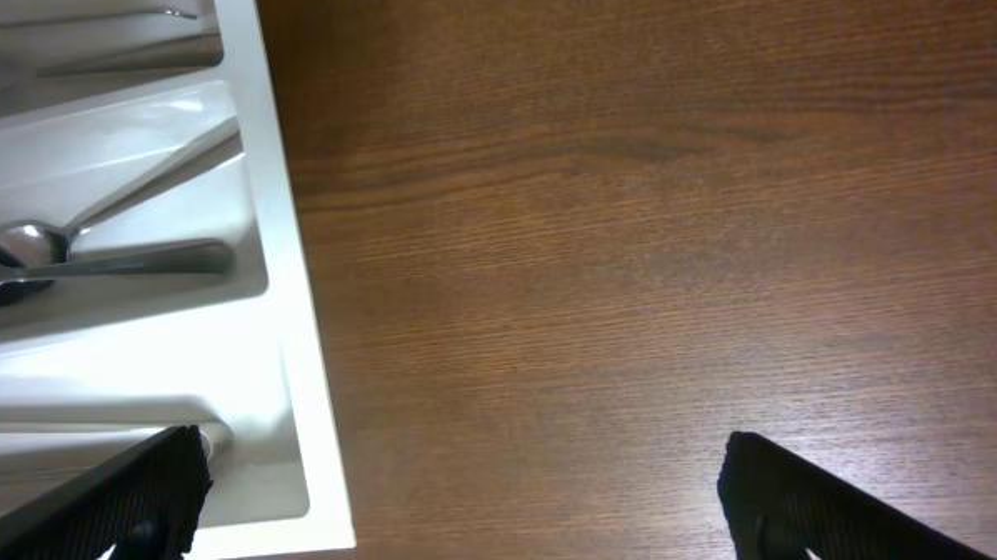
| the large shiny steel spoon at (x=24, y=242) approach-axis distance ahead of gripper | 21 cm. |
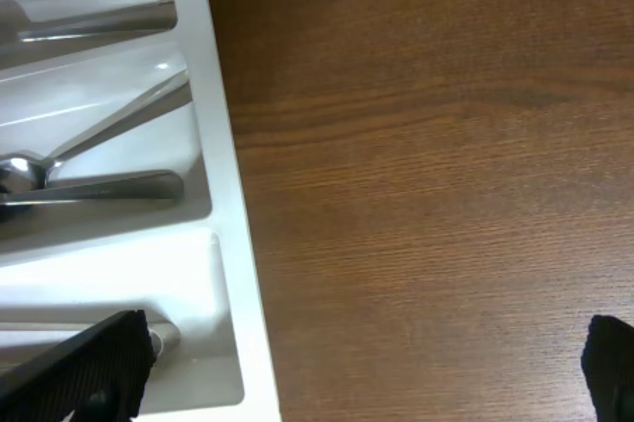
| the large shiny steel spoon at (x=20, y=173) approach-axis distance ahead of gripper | 21 cm. |
